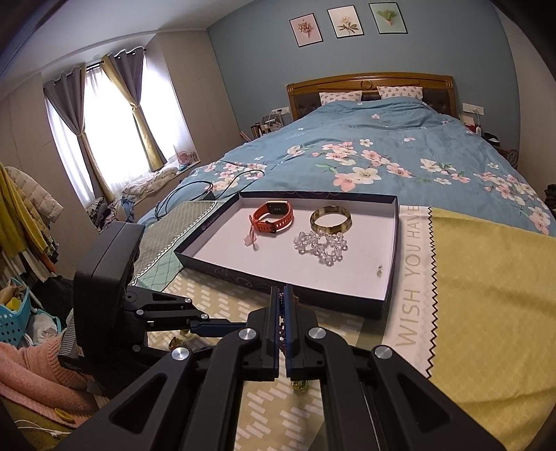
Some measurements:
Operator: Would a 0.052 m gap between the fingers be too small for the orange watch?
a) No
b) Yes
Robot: b) Yes
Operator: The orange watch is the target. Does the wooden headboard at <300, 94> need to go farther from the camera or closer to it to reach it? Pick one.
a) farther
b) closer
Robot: b) closer
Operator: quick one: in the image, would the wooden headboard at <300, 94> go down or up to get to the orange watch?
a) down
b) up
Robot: a) down
